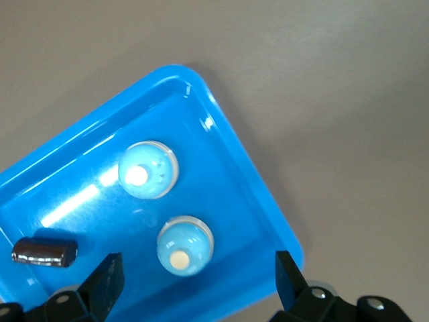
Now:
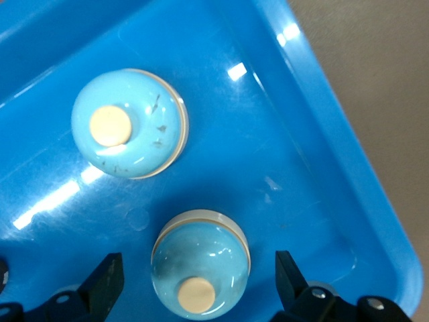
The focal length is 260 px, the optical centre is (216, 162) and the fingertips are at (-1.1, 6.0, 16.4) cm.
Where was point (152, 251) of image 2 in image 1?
[157, 238]
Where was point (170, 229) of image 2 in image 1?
[168, 227]
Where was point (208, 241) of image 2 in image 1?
[187, 233]
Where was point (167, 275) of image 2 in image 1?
[165, 250]
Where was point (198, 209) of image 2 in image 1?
[183, 215]
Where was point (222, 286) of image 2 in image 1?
[193, 256]
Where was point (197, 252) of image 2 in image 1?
[180, 238]
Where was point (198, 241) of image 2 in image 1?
[181, 232]
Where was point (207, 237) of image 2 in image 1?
[186, 230]
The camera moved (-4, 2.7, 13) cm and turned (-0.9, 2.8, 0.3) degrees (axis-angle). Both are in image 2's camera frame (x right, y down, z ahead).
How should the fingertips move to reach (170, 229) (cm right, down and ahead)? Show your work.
Match in image 1: (168, 227)
Lens distortion: small
With the camera's turn undone = (168, 227) rotated by (0.9, -2.8, -0.3) degrees = (155, 224)
Shift in x = 155 - 170 = -15 px
Pixels from centre = 155 - 216 = -61 px
Depth = (focal length * move right - pixels from centre * move ahead) / shift = (260 * (-4) - (-61) * 13) / (-15) = (-1040 - (-793)) / (-15) = -247 / (-15) = 16.5 cm
Right of the camera = (x - centre x) * depth / focal length = (170 - 216) * 16.5 / 260 = -2.9 cm
Down from the camera = (y - centre y) * depth / focal length = (229 - 162) * 16.5 / 260 = 4.3 cm
From the fingertips = (right, down, depth) - fingertips = (-2.9, 4.3, 16.5) - (-1.1, 6.0, 16.4) = (-1.8, -1.7, 0.1) cm
Between the fingers? maybe
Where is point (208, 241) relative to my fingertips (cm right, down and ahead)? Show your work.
Match in image 1: (187, 233)
Lens distortion: small
With the camera's turn undone = (187, 233) rotated by (0.9, -2.8, -0.3) degrees = (175, 229)
Shift in x = 175 - 208 = -33 px
Pixels from centre = 175 - 216 = -41 px
Depth = (focal length * move right - pixels from centre * move ahead) / shift = (260 * (-4) - (-41) * 13) / (-33) = (-1040 - (-533)) / (-33) = -507 / (-33) = 15.4 cm
Right of the camera = (x - centre x) * depth / focal length = (208 - 216) * 15.4 / 260 = -0.5 cm
Down from the camera = (y - centre y) * depth / focal length = (241 - 162) * 15.4 / 260 = 4.7 cm
From the fingertips = (right, down, depth) - fingertips = (-0.5, 4.7, 15.4) - (-1.1, 6.0, 16.4) = (0.6, -1.3, -1.0) cm
Between the fingers? maybe
